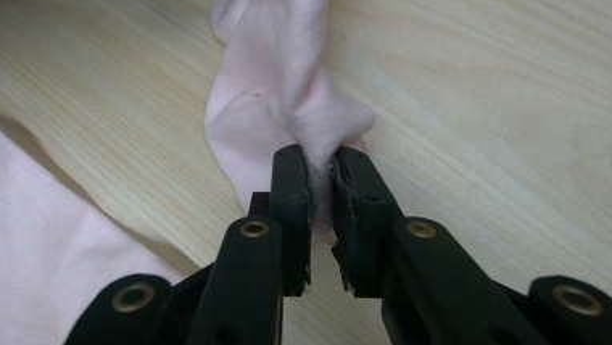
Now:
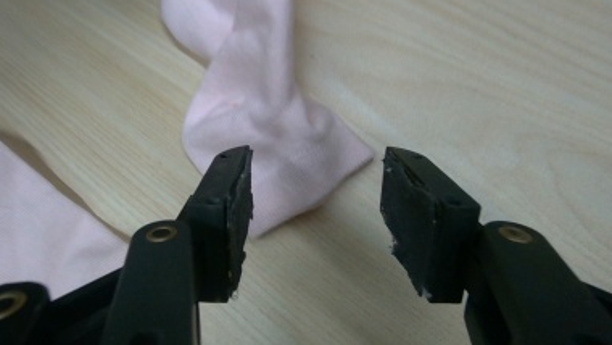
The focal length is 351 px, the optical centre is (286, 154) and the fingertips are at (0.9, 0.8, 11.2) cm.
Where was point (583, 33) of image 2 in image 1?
out of view
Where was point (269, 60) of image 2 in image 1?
[289, 48]
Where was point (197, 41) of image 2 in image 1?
[214, 17]
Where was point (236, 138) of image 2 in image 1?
[260, 129]
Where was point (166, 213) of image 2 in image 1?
[181, 209]
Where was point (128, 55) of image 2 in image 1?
[135, 31]
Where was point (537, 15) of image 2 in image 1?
out of view
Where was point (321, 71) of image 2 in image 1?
[353, 54]
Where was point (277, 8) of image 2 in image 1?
out of view
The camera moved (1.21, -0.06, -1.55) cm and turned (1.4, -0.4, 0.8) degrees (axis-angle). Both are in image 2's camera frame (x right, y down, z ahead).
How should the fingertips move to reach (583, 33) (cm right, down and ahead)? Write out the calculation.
Same point in image 1: out of view, so can't triangulate
Estimated depth ≈ 15.2 cm
Right of the camera ≈ 13.0 cm
Down from the camera ≈ -5.3 cm
From the fingertips = (right, down, depth) - fingertips = (13.0, -5.3, 15.2) - (0.9, 0.8, 11.2) = (12.1, -6.1, 4.0) cm
Between the fingers? no
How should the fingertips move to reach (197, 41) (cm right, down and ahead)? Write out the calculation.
Same point in image 1: (214, 17)
Lens distortion: small
Corrected for the turn = (214, 17) rotated by (-1.4, 0.4, -0.8) degrees = (215, 28)
Disparity in x = 215 - 197 = 18 px
Pixels from centre = 215 - 286 = -71 px
Depth = (focal length · move right - pixels from centre · move ahead) / disparity = (351 · 1.21 - (-71) · (-1.55)) / 18 = (424.71 - 110.05) / 18 = 314.66 / 18 = 17.5 cm
Right of the camera = (x - centre x) · depth / focal length = (197 - 286) · 17.5 / 351 = -4.4 cm
Down from the camera = (y - centre y) · depth / focal length = (41 - 154) · 17.5 / 351 = -5.6 cm
From the fingertips = (right, down, depth) - fingertips = (-4.4, -5.6, 17.5) - (0.9, 0.8, 11.2) = (-5.3, -6.4, 6.3) cm
Between the fingers? no
